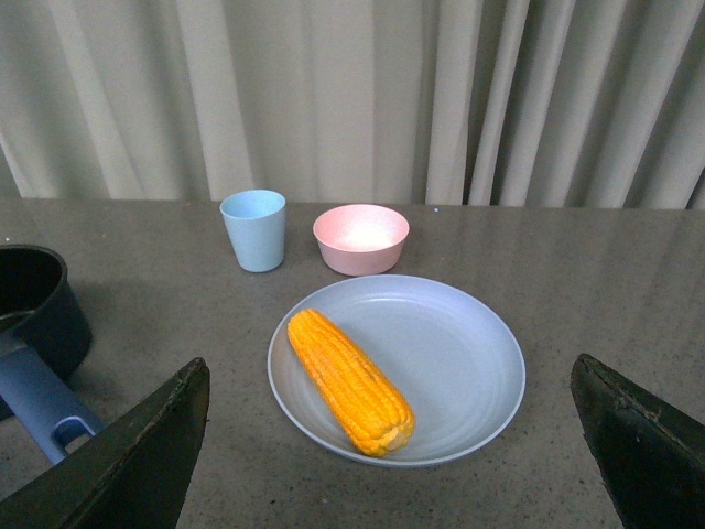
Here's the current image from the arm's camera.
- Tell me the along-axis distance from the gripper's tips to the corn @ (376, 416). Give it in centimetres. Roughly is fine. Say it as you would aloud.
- Fourteen centimetres.
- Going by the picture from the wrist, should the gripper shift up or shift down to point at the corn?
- Down.
